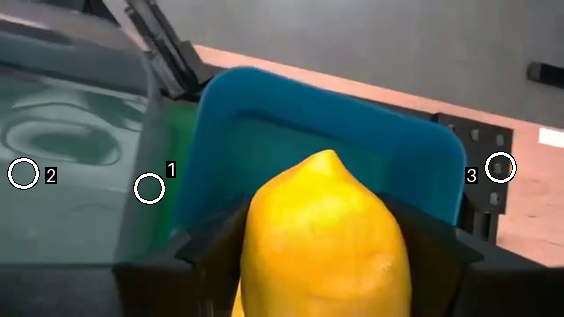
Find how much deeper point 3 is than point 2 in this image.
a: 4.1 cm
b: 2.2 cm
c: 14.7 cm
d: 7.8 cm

a

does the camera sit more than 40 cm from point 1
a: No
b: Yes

a

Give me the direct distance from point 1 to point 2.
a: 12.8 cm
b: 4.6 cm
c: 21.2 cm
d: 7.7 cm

d

